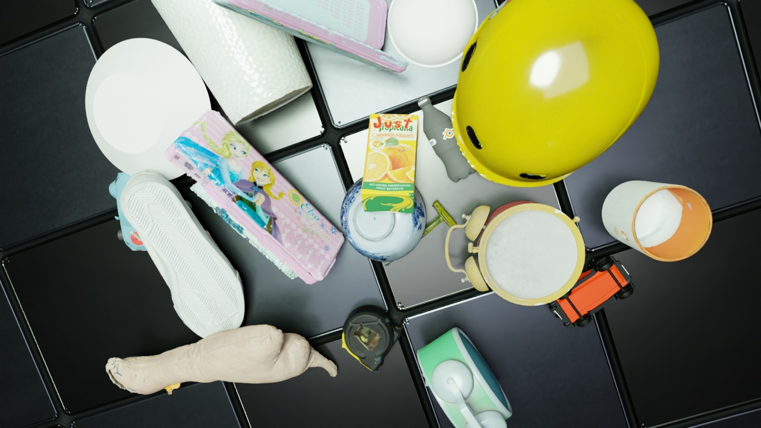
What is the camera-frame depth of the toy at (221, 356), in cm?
71.0
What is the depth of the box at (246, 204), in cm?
66.3
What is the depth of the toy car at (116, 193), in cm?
71.5
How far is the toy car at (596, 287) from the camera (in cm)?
67.1
